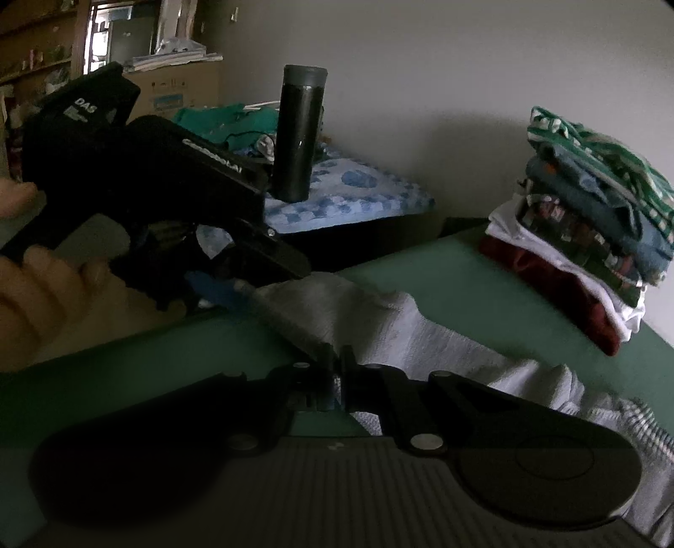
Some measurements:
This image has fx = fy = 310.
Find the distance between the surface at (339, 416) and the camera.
0.181 meters.
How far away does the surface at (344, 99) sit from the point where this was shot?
Close to 0.774 meters.
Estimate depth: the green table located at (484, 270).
Its depth is about 0.359 meters.
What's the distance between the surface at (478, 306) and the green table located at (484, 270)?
About 0.081 meters apart.
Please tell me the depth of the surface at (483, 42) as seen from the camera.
It's 0.443 meters away.
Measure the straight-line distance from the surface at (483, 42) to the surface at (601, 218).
Looks like 0.438 meters.
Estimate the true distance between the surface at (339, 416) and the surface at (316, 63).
My estimate is 0.967 meters.
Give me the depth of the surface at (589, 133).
About 0.263 meters from the camera.
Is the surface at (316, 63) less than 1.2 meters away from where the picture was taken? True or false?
true
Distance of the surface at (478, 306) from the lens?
I'd say 0.298 meters.
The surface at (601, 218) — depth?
Its depth is about 0.251 meters.
